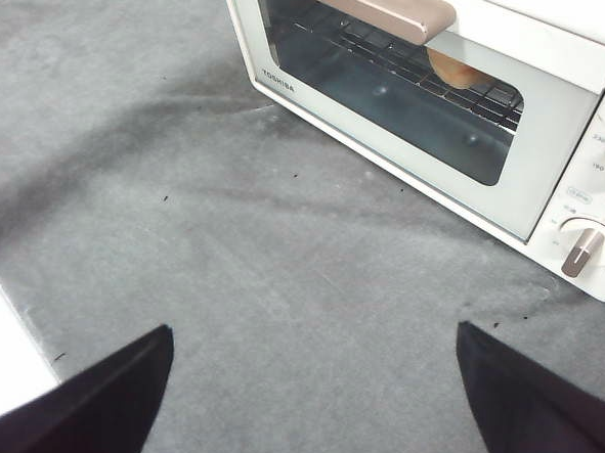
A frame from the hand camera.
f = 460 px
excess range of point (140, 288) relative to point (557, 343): 6.8 cm.
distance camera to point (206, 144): 46.9 cm.
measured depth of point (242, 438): 31.6 cm.
